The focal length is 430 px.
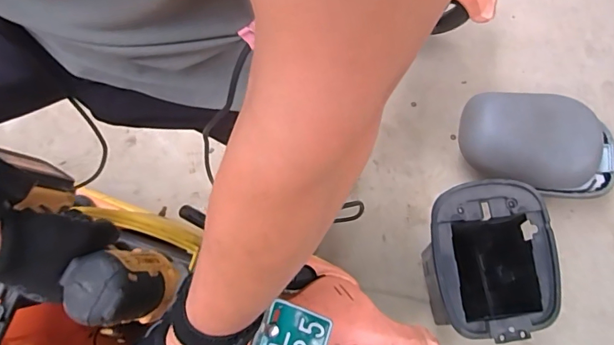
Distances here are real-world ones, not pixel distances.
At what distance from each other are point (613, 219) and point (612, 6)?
0.867 meters

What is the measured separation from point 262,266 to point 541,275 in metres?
0.797

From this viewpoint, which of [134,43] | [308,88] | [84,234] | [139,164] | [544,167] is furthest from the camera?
[139,164]

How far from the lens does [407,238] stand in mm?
1173

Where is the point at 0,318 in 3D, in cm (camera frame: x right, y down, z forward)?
(-39.3, 18.7, 60.2)

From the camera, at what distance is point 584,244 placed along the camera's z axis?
1120 millimetres

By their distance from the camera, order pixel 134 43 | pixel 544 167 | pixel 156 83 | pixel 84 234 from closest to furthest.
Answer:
pixel 134 43
pixel 156 83
pixel 84 234
pixel 544 167

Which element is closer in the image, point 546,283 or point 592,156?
point 546,283

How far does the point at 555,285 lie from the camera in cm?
80.9

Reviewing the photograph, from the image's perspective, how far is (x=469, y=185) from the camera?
33.13 inches

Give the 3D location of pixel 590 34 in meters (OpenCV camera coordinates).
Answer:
(1.000, -0.488, 1.388)

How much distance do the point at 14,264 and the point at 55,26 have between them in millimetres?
196

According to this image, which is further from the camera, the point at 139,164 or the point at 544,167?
the point at 139,164

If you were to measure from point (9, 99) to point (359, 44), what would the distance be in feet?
1.464

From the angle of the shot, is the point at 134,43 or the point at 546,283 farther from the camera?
the point at 546,283

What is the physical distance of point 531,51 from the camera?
1457mm

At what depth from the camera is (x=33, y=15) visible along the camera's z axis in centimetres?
30.7

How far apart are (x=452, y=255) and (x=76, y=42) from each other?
0.735m

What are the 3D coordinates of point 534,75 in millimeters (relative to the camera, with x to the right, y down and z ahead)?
(781, -333, 1375)

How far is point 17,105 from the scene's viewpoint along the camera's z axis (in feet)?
1.507

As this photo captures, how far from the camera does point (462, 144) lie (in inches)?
46.66

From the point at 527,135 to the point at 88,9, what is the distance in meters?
1.062

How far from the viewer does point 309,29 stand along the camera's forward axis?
5.59 inches
